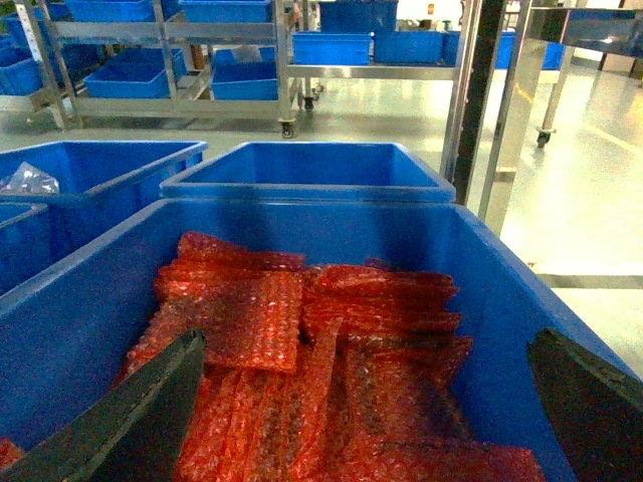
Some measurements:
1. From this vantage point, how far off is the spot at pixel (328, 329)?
Approximately 0.346 m.
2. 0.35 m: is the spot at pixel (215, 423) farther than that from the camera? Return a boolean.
false
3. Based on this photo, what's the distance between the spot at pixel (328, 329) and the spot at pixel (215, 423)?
roughly 0.124 m
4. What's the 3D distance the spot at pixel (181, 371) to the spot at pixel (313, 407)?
Close to 0.195 m.
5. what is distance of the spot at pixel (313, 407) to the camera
Its depth is about 0.262 m.
